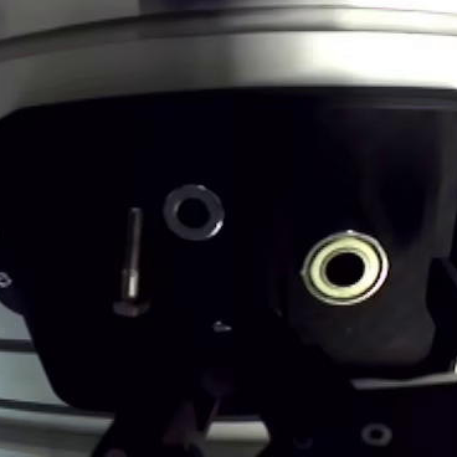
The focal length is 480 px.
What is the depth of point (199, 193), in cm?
18.0
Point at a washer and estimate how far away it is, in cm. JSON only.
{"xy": [171, 214], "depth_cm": 18.3}
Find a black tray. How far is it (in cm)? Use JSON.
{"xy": [61, 176], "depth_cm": 17.6}
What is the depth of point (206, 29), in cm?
16.2
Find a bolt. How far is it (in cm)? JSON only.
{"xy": [132, 262], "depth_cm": 18.5}
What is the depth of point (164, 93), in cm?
16.9
